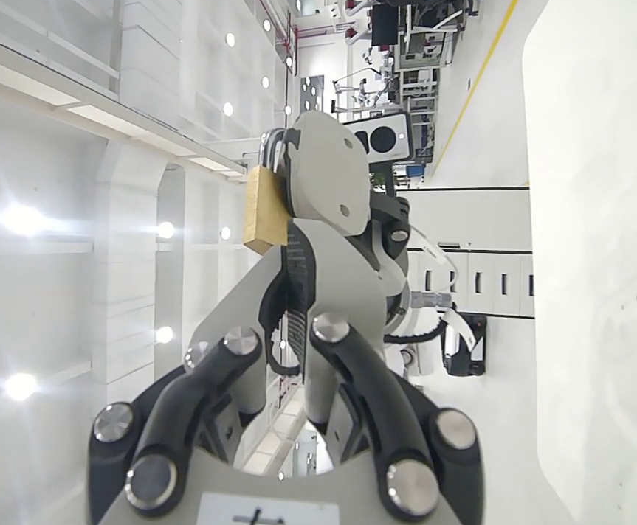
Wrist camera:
Estimate the distance between the camera and the padlock at x=265, y=207. Answer: Roughly 14.2cm.
Estimate the distance between the camera and the spot at x=628, y=380. Answer: Roughly 31.7cm.
Which one is closer up, the spot at x=530, y=504 or the spot at x=543, y=243? Answer: The spot at x=543, y=243.
Please report the distance between the lens and the spot at x=636, y=242. Answer: Roughly 30.1cm.
distance camera the spot at x=588, y=160 Answer: Roughly 36.6cm.
From this vantage point, how far off is the spot at x=596, y=153? Answer: Roughly 35.1cm.
How far is the spot at x=554, y=415 from where the picture was taken? Answer: Roughly 47.3cm.
Please determine how far apart the spot at x=636, y=242 and the padlock at x=265, y=207 are. Answer: Roughly 31.6cm.
